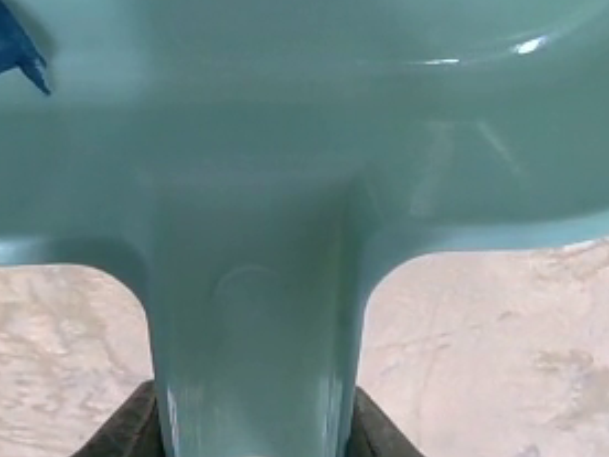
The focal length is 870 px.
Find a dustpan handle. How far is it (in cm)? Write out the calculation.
Pixel: (254, 288)
Edge pixels: (164, 418), (349, 418)
Span in pixels = 349 - 164 = 185 px
Actual span ≈ 2.5 cm
Depth = focal length × actual span / span in pixels = 870 × 2.5 / 185 = 11.8 cm
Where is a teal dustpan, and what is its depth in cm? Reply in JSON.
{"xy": [367, 12], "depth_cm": 11.7}
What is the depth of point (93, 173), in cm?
10.7
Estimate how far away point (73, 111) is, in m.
0.115
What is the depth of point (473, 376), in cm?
28.6
